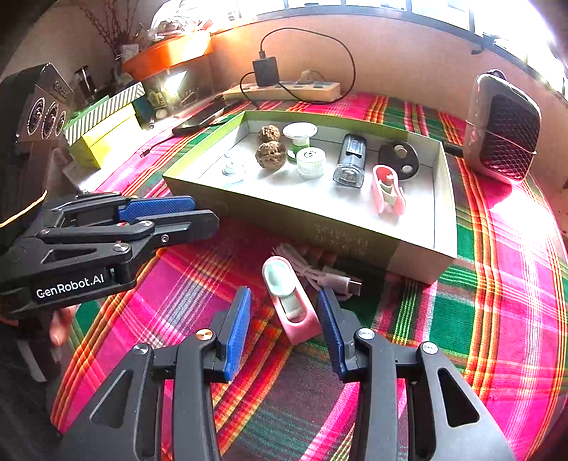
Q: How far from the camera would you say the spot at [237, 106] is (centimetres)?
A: 38.5 cm.
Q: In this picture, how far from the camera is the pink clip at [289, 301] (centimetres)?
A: Roughly 11.1 cm from the viewpoint.
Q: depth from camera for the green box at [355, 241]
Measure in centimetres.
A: That's 12.6 cm.
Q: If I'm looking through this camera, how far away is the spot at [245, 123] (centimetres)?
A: The camera is 25.8 cm from the spot at [245, 123].
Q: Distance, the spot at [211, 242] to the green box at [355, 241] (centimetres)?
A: They're about 10.8 cm apart.
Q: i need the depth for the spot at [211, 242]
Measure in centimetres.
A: It's about 16.8 cm away.
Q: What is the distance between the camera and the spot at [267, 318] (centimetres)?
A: The camera is 12.6 cm from the spot at [267, 318].
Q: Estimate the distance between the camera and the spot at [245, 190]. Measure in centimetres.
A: Roughly 19.8 cm.
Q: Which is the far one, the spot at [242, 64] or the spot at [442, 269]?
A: The spot at [242, 64].
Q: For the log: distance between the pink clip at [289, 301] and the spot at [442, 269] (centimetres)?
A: It comes to 9.3 cm.
